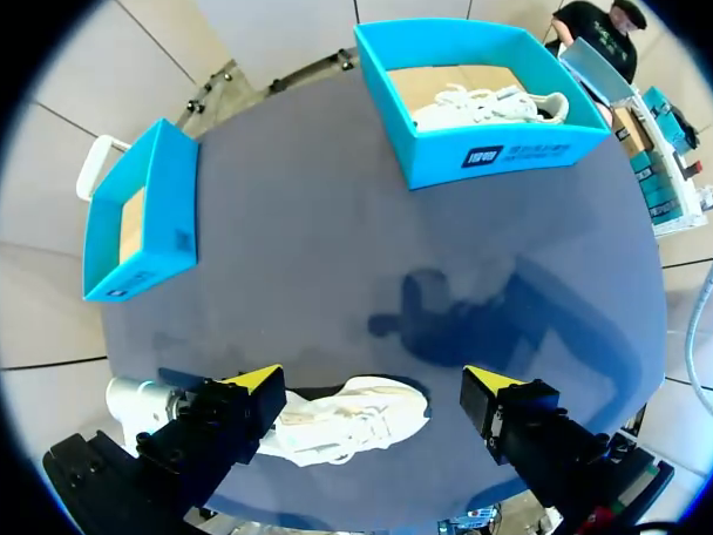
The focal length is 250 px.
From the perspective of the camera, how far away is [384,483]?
31.1cm

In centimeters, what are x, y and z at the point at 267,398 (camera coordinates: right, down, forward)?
(-3.8, 5.4, 8.9)

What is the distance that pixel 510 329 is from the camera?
319mm

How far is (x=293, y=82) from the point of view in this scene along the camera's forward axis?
4.546 ft

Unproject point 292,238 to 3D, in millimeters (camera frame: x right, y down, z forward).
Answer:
(-102, -46, 385)

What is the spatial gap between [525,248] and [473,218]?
0.103 meters

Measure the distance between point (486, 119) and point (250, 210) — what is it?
1.346ft

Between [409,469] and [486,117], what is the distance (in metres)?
0.574

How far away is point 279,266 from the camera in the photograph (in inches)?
15.07

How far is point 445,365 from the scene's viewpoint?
1.077 ft

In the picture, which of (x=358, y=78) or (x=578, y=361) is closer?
(x=578, y=361)

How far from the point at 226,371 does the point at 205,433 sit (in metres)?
0.405

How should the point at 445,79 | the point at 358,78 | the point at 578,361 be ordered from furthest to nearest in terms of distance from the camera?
the point at 358,78
the point at 445,79
the point at 578,361

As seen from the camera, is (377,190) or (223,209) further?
(223,209)

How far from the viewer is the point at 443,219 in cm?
35.4

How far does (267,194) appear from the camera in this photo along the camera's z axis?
15.88 inches

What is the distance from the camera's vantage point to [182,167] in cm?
38.9

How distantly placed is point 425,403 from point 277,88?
188.6 centimetres

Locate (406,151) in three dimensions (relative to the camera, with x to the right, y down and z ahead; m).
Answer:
(0.063, -0.152, 0.295)

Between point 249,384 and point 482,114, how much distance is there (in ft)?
1.304

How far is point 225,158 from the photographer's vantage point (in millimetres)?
433

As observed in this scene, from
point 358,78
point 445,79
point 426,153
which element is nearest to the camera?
point 426,153

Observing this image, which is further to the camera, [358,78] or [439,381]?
[358,78]
